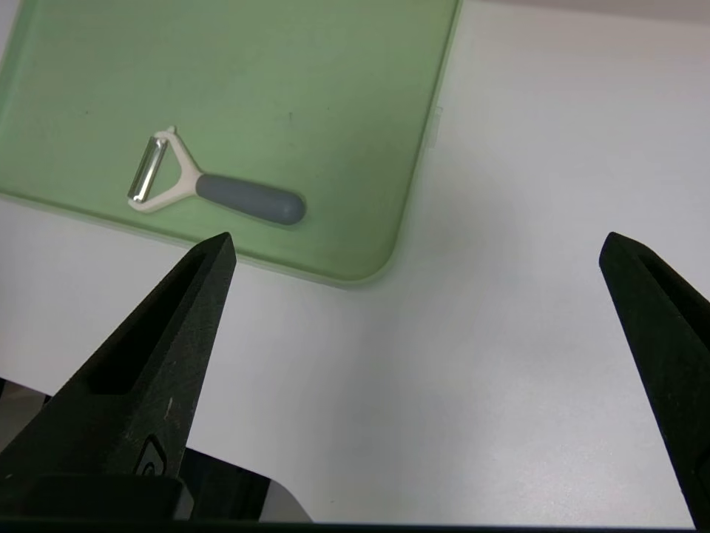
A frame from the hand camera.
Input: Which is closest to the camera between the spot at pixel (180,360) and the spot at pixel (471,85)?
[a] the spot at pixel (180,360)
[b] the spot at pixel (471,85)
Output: [a]
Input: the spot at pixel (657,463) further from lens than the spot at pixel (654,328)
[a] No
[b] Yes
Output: [b]
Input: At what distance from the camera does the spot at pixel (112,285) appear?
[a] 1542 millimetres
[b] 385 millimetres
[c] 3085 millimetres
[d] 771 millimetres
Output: [b]
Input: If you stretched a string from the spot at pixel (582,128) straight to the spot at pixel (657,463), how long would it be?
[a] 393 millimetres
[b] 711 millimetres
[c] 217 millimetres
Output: [c]
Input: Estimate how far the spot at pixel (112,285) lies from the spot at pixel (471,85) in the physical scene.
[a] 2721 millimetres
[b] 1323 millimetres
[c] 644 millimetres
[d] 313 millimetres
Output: [d]
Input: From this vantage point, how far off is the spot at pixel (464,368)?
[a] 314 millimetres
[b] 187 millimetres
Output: [a]
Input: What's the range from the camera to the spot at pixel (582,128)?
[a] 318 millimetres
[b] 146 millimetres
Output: [a]
